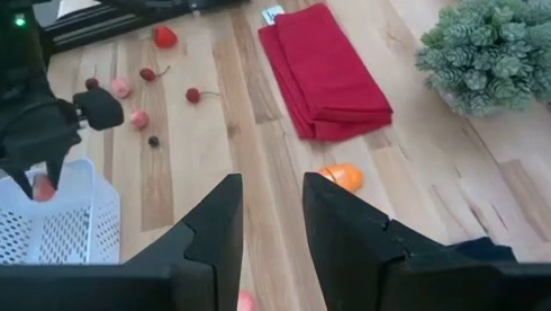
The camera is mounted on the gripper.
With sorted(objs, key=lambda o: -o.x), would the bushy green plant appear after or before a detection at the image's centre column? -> before
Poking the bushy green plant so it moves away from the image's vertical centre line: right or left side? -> left
